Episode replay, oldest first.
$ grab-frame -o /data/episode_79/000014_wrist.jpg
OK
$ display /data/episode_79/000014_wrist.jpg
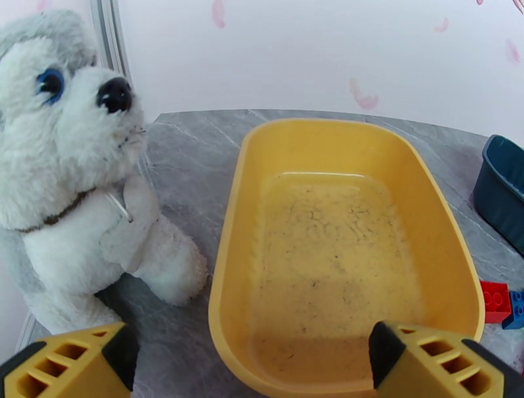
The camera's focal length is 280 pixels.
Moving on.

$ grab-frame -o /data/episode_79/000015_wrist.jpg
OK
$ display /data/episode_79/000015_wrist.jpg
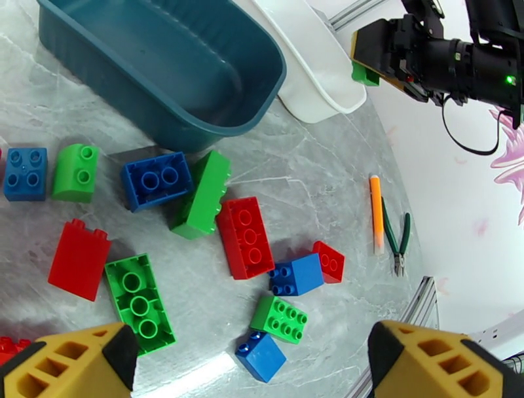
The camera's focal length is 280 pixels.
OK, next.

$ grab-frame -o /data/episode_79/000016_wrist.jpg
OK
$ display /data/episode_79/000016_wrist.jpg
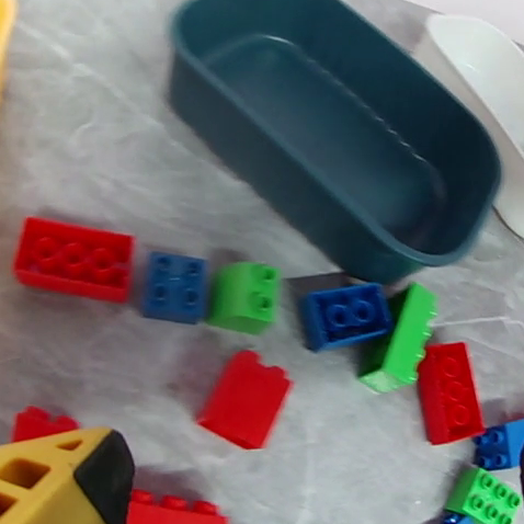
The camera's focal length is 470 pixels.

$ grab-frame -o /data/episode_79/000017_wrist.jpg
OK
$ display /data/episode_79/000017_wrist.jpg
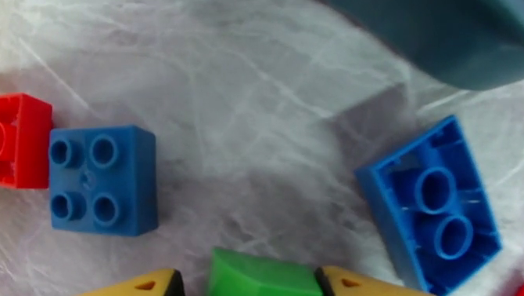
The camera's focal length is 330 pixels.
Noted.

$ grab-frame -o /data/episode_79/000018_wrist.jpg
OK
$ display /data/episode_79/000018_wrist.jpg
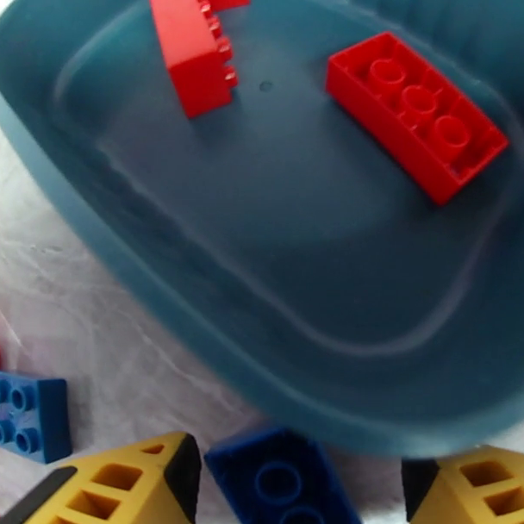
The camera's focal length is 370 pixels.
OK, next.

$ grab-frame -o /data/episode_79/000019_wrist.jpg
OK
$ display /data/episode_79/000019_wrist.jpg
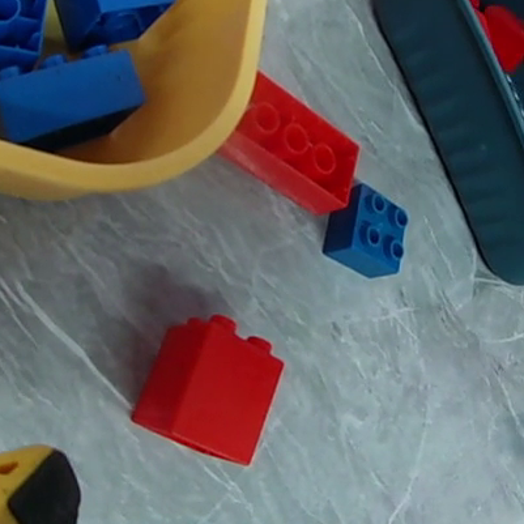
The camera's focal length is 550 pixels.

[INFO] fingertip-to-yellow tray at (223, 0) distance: 0.149 m
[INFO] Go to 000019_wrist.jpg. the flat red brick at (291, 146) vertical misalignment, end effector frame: 0.005 m up
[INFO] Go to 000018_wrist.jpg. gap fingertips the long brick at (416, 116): 0.108 m
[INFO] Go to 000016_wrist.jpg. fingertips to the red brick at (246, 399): 0.128 m
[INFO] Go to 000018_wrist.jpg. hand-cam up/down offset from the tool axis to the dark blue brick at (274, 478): 0.009 m down
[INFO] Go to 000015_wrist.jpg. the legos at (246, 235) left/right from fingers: 0.008 m left
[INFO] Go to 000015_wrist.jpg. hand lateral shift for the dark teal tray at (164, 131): 0.066 m left
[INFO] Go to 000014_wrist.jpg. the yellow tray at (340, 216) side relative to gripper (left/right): Right
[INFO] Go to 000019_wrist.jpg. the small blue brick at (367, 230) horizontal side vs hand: Right
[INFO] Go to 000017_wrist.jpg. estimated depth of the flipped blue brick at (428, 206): 0.080 m
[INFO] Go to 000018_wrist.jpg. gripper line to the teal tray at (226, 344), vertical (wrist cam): 0.051 m up
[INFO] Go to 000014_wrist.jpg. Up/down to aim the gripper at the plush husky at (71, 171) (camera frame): Up
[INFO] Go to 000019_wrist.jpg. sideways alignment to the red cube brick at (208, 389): 0.034 m left
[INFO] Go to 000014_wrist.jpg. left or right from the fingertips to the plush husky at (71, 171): Left
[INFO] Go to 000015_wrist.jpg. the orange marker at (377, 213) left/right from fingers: 0.193 m right
